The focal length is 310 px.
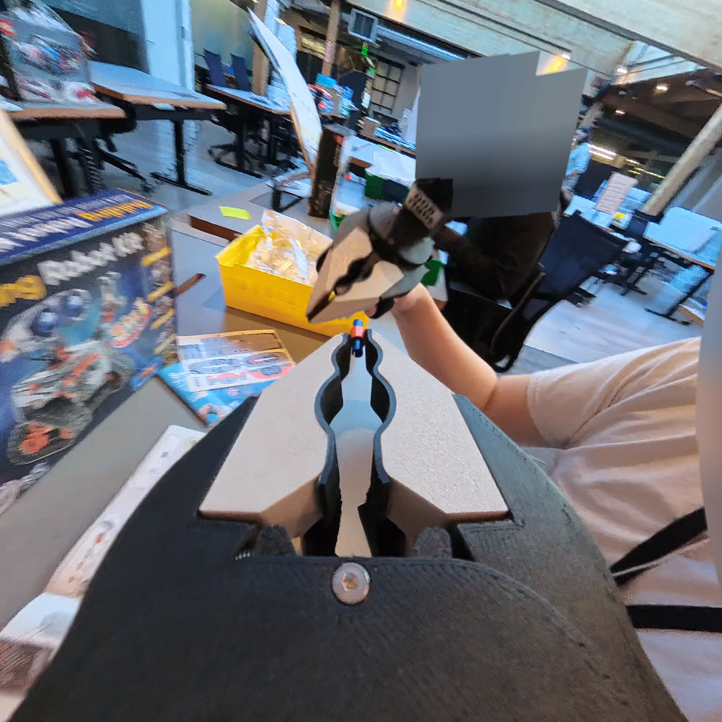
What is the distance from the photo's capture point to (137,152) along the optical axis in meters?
3.415

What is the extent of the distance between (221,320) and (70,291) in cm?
31.2

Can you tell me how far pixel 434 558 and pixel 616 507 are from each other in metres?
0.353

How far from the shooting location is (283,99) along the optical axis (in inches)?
175.92

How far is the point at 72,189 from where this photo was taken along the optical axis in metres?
1.953

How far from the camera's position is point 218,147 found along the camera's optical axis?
4202 mm

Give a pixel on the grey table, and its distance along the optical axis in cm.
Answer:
[111, 422], 38.3 cm

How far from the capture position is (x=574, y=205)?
12.142 ft

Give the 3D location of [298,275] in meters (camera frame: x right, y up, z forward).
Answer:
(-0.129, 0.176, 0.648)

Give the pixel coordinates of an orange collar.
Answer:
(355, 337)

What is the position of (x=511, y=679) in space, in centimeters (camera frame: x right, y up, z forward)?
(1.9, -4.1, 4.0)

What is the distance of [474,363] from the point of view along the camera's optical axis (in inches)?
17.38

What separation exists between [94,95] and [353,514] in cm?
242.4

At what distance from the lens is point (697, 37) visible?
4.202 meters

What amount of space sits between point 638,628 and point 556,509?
312 millimetres

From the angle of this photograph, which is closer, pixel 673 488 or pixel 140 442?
pixel 673 488

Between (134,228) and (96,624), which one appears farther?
(134,228)

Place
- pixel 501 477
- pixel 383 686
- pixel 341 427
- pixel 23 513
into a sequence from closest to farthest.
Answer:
pixel 383 686
pixel 501 477
pixel 23 513
pixel 341 427

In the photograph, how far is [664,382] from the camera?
12.44 inches
